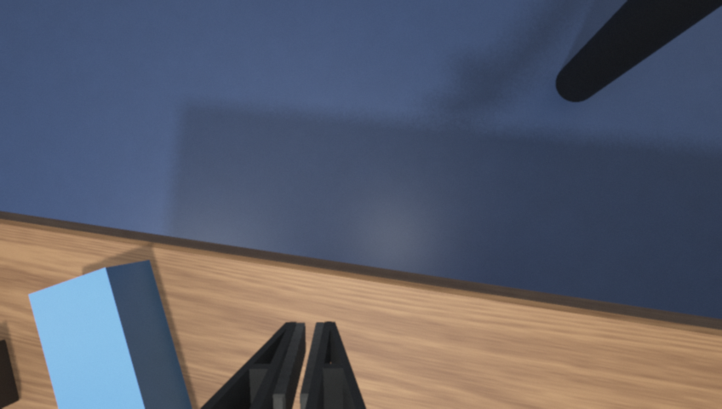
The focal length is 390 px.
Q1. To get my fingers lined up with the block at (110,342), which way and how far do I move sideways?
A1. Probably 8.9 centimetres to the left.

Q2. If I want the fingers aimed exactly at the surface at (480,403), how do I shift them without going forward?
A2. Adjust 6.4 centimetres to the right and 5.4 centimetres down.

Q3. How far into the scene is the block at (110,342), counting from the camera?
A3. I'd estimate 16.2 centimetres.

